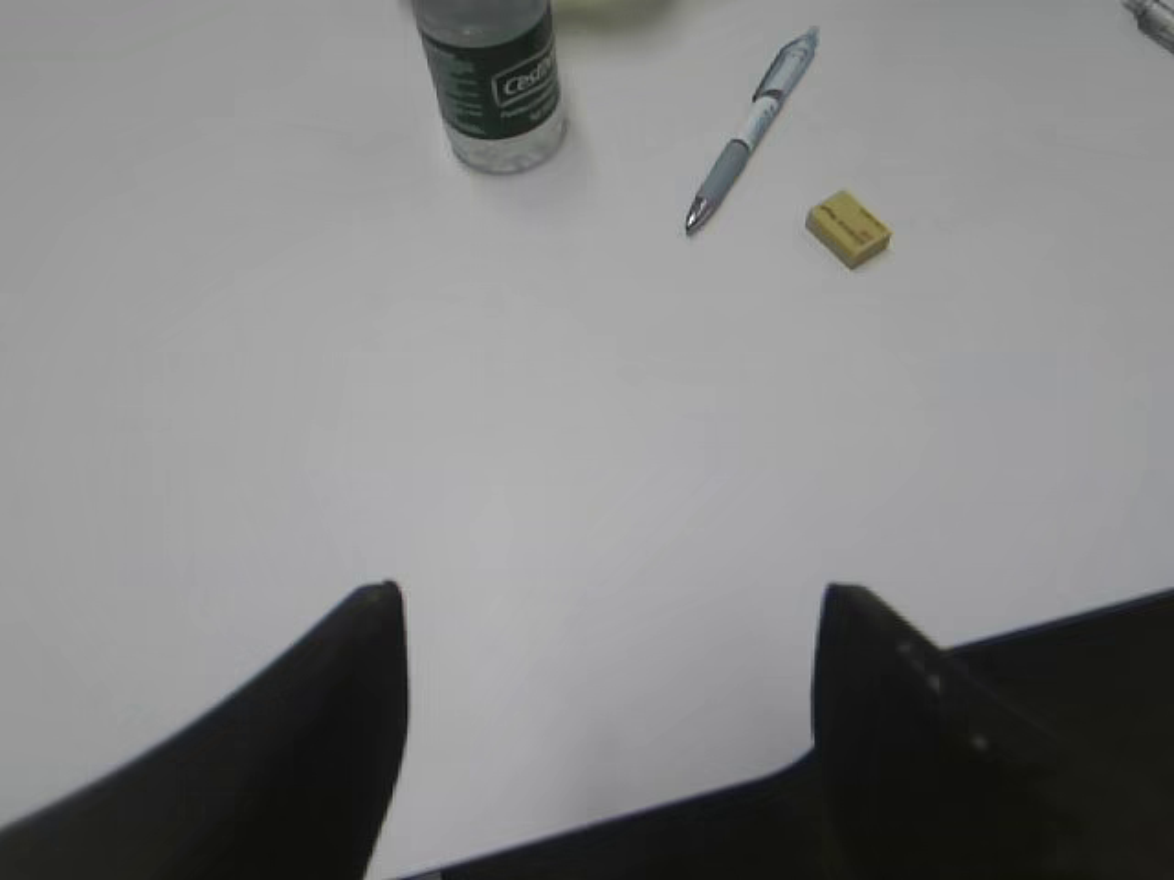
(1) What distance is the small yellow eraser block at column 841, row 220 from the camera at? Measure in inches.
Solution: ~15.9 inches
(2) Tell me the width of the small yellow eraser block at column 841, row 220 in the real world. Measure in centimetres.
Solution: ~3.3 centimetres
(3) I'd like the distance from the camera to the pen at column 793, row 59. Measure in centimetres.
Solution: ~45.5 centimetres
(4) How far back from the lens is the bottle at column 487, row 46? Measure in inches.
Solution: ~14.6 inches
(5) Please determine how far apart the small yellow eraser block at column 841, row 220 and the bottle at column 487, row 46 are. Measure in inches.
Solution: ~6.7 inches
